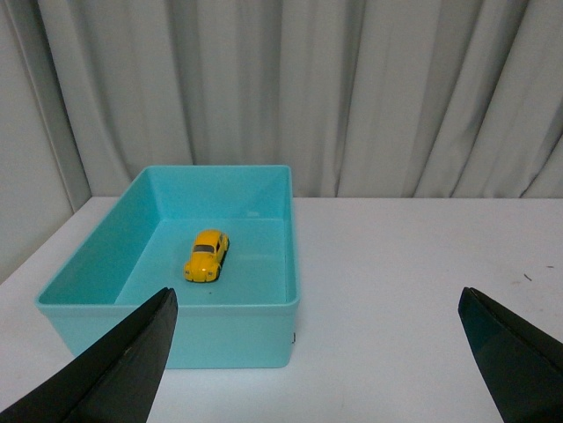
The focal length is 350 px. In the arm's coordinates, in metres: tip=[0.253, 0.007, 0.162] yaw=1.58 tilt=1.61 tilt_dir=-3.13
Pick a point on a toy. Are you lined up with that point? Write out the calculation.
Toy: at (209, 247)
Going straight down, the gripper lands: below the picture
Error right in the picture ≈ -0.100 m
Error up in the picture ≈ 0.321 m
Picture right, in the arm's axes = (cos(yaw), sin(yaw)) = (cos(1.58), sin(1.58)) = (-0.009, 1.000)
Picture up, in the arm's axes = (-sin(yaw), cos(yaw)) = (-1.000, -0.009)
Move = error right × picture right + error up × picture up = -0.100 × (-0.009, 1.000) + 0.321 × (-1.000, -0.009) = (-0.320, -0.103) m
Target = tip + move = (0.253, 0.007) + (-0.320, -0.103) = (-0.067, -0.096) m
Distance to move = √((-0.320)² + (-0.103)²) = 0.336 m
Lined up (within 0.02 m)? 0.336 ≥ 0.02, so no
